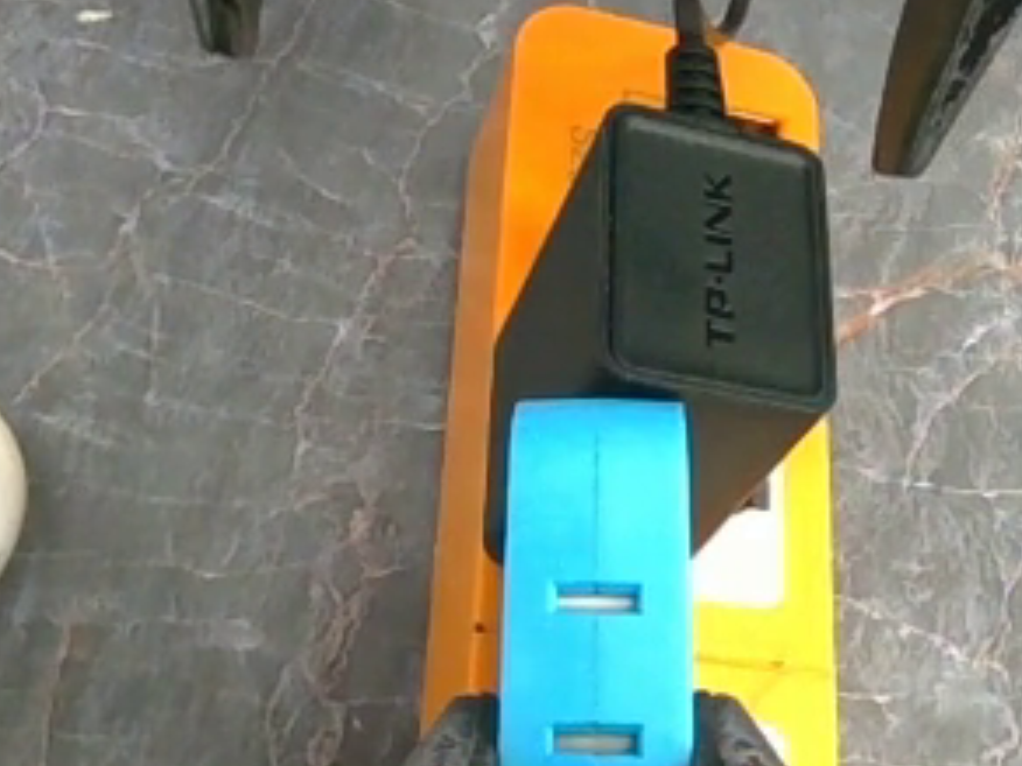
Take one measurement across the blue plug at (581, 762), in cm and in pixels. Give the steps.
Physical size ~ 1.6 cm
Opposite edges: (495, 762), (691, 762)
Apparent size = 691 - 495 = 196 px
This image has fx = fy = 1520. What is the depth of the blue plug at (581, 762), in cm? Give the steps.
Distance = focal length * physical size / apparent size = 1520 * 1.6 / 196 = 12.4 cm
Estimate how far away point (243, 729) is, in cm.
21.5
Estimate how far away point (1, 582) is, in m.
0.22
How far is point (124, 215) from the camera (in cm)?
24.7
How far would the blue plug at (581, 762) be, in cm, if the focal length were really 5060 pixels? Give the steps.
Distance = focal length * physical size / apparent size = 5060 * 1.6 / 196 = 41.3 cm
